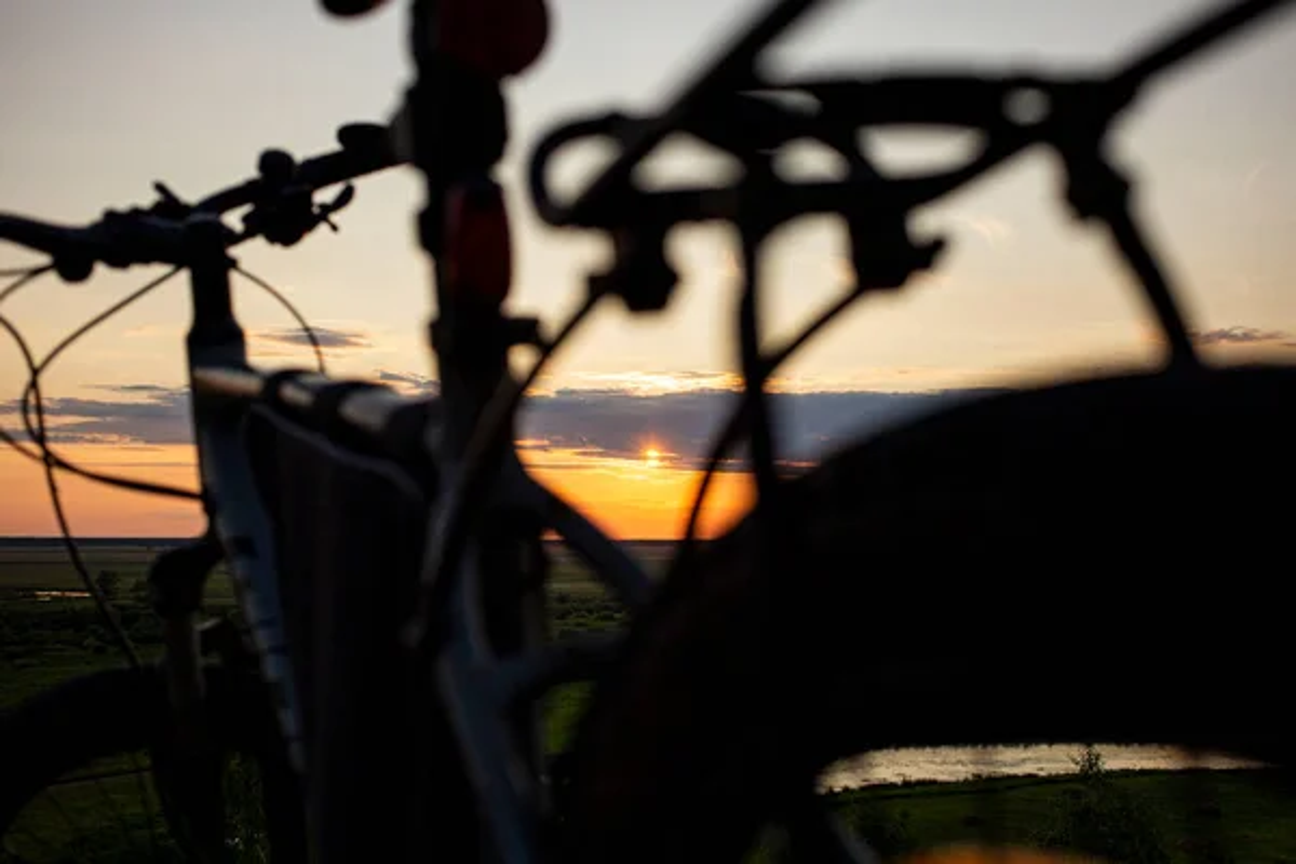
Question: Can I get the width of the red reflector at (478, 243)?
Answer: Approximately 2.8cm.

Question: Please tell me the depth of the red reflector at (478, 243) as seen from the camera.
Answer: Approximately 80.2cm.

